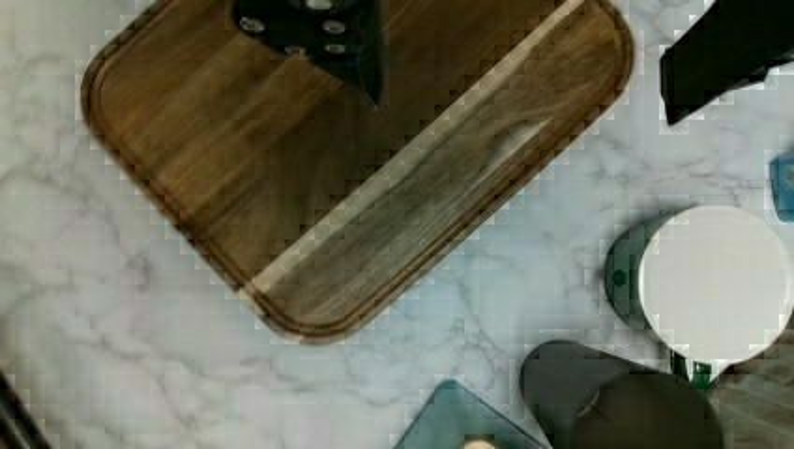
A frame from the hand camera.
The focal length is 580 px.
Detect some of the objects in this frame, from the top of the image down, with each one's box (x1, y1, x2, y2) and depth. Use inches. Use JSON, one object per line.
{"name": "wooden cutting board", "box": [82, 0, 631, 342], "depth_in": 18.7}
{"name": "white round lid", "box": [639, 206, 794, 363], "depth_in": 16.1}
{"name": "green mug", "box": [605, 213, 713, 391], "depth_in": 17.6}
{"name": "black cup", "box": [521, 340, 723, 449], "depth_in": 13.0}

